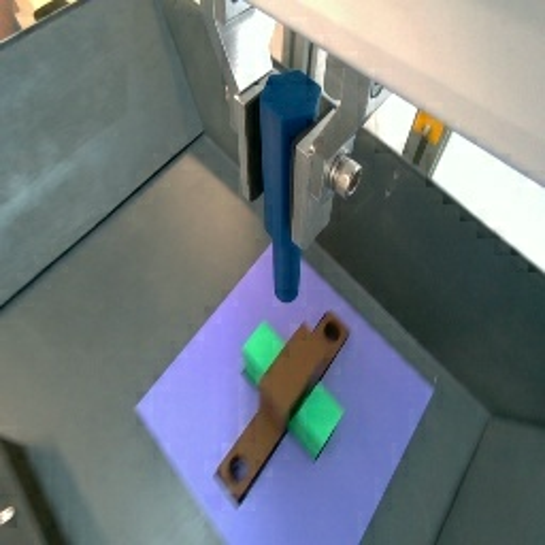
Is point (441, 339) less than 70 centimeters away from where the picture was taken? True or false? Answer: true
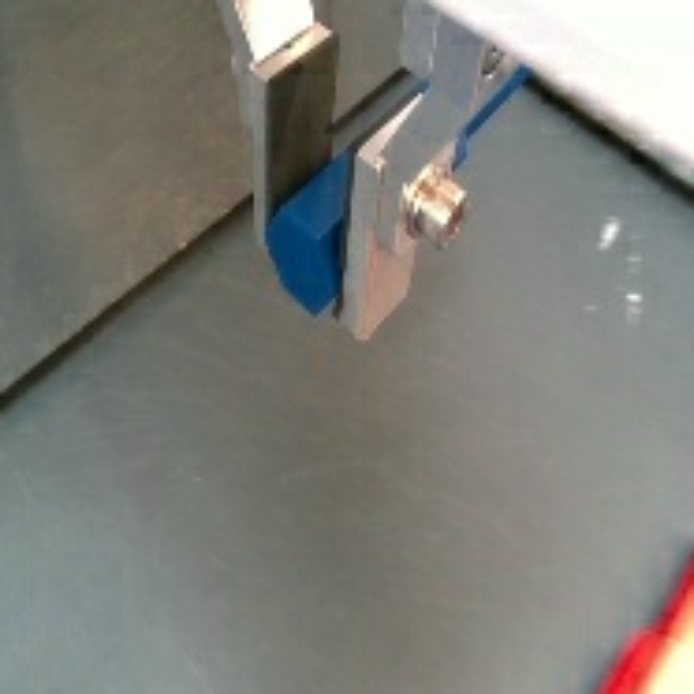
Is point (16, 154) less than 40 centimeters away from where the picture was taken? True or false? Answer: true
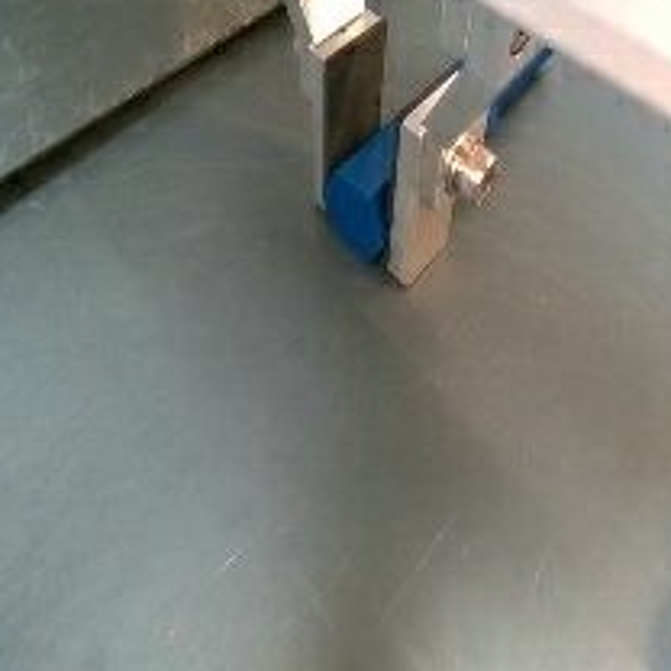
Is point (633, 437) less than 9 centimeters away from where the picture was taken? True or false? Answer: false
